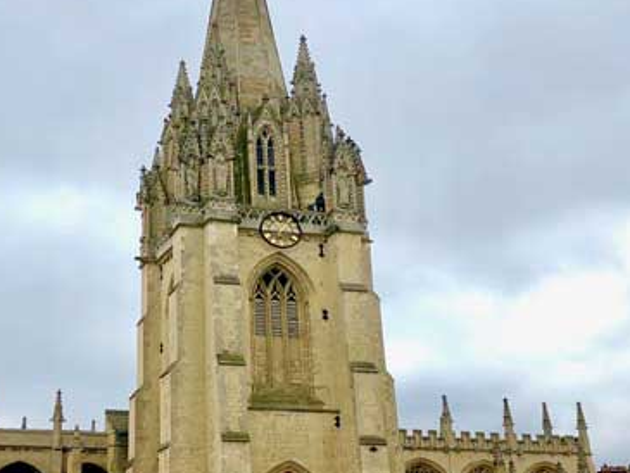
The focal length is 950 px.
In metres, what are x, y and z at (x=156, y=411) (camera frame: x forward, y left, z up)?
(45.82, 7.76, -8.55)

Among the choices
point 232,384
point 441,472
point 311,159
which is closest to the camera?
point 232,384

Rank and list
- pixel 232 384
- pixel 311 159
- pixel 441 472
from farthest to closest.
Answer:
pixel 441 472, pixel 311 159, pixel 232 384

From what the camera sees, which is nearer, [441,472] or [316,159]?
[316,159]

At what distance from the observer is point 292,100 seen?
5079 centimetres

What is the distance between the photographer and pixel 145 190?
5159 centimetres

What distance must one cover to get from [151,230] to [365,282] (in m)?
12.1

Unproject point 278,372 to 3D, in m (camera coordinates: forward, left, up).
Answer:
(44.25, 1.71, -6.33)

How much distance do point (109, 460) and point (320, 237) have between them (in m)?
18.0

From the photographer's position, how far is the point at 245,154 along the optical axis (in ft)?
161

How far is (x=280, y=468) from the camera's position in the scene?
4175 centimetres

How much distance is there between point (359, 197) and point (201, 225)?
8.53 metres

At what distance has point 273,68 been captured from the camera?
2090 inches

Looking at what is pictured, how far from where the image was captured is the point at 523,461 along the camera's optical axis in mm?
61207

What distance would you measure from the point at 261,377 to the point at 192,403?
3.67m

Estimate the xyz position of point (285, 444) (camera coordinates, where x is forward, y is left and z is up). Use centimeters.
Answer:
(4219, 133, -927)

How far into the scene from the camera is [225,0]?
53.6 metres

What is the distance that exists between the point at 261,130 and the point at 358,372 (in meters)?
14.0

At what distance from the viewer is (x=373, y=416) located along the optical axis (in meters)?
42.6

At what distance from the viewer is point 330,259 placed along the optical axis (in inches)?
1840

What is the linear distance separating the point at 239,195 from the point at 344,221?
18.3 feet

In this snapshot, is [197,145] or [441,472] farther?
[441,472]
